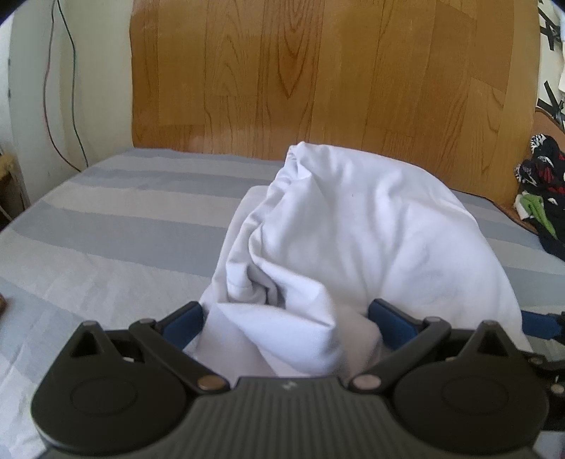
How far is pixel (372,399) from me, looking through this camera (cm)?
Pixel (372,399) sits about 5.2 cm away.
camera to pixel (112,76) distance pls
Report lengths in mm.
It's 306 mm away.
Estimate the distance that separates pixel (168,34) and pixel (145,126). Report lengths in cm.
Around 16.8 cm.
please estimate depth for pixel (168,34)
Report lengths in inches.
Roughly 11.0 in.
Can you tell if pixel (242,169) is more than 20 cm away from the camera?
Yes
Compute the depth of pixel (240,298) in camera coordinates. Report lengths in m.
The depth is 0.125 m.
